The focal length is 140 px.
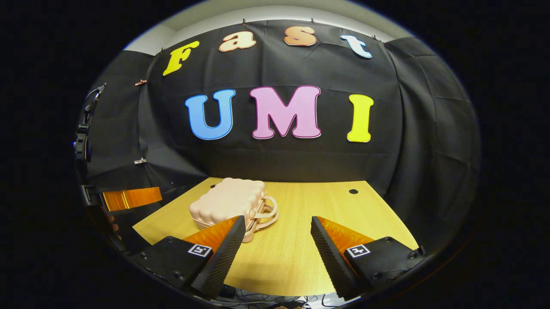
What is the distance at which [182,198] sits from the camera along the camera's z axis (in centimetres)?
63.3

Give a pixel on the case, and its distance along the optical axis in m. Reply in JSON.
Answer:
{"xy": [227, 201], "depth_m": 0.414}

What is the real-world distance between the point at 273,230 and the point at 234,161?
1.668ft

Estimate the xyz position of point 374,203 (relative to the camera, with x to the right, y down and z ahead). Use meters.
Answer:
(0.489, 0.253, 0.521)

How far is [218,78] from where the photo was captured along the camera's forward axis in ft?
1.943

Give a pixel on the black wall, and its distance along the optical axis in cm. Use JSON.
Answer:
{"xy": [275, 163], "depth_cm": 78.2}

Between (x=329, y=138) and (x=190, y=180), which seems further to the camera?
(x=190, y=180)

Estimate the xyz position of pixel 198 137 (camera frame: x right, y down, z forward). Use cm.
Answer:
(-45.4, -14.4, 71.5)

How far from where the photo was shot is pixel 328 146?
701 millimetres

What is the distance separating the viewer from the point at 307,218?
0.514m

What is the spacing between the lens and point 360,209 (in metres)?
0.508

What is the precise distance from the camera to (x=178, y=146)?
751 millimetres

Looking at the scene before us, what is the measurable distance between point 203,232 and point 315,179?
2.543ft

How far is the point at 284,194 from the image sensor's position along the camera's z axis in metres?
0.723

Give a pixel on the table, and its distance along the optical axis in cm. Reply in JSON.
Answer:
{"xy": [300, 257], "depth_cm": 31.9}

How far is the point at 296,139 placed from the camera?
70.1cm

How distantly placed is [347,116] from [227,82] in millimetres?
673

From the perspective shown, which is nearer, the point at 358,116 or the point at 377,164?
the point at 358,116

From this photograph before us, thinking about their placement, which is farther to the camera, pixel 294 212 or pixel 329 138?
pixel 329 138

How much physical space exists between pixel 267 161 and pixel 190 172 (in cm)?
53.9
